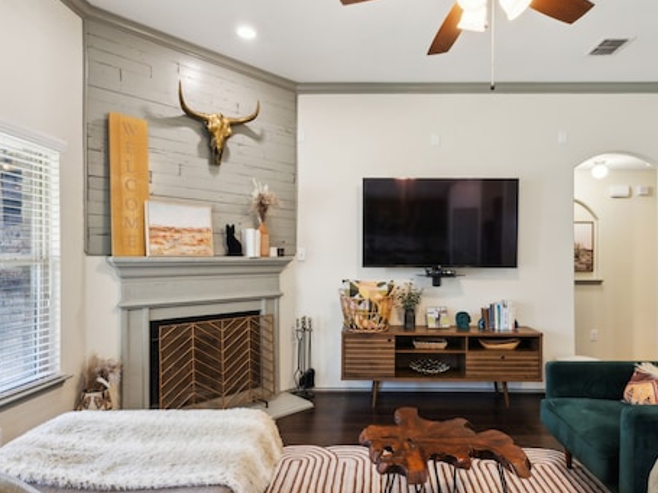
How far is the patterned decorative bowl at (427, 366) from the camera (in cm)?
339.6
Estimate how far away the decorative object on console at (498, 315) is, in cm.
342.2
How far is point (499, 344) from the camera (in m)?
3.31
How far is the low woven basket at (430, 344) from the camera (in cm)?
335.0
